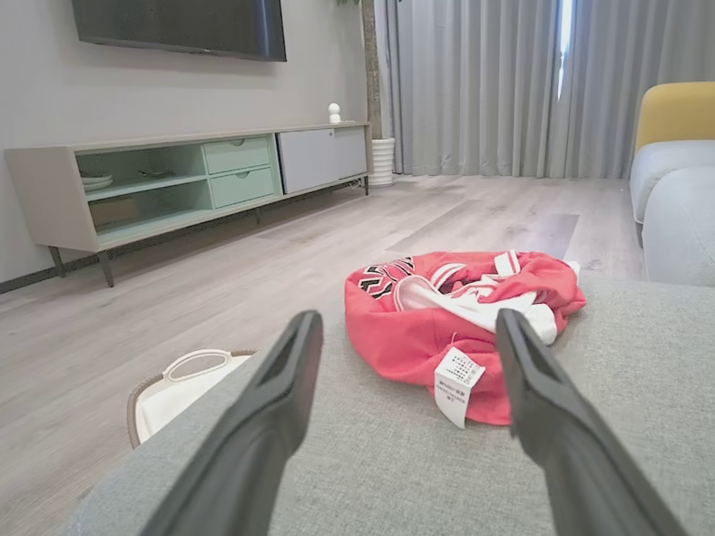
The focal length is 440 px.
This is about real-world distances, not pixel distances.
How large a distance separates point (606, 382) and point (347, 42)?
3606 millimetres

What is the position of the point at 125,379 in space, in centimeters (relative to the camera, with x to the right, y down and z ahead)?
(-55.6, 27.1, 111.6)

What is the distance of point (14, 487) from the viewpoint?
0.807 metres

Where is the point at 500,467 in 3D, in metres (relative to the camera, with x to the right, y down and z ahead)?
(0.080, 0.112, 0.236)

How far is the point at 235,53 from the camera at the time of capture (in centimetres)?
241.4

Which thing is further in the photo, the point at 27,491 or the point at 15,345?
the point at 15,345

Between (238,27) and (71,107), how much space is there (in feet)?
3.155

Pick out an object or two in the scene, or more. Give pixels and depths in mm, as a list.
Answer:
- low TV cabinet [189, 179]: 1981 mm
- garment [452, 323]: 310 mm

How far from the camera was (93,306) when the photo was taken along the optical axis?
1568 millimetres

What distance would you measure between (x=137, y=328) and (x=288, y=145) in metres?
1.349

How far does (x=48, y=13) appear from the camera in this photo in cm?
174.5

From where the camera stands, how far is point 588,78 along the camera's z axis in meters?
3.203

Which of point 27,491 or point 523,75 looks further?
point 523,75

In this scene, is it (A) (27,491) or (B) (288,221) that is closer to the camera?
(A) (27,491)

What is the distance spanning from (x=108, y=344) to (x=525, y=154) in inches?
129.76

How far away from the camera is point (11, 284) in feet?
5.775

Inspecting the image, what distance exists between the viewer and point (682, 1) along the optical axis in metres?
2.784

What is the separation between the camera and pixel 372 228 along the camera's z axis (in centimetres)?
229.0
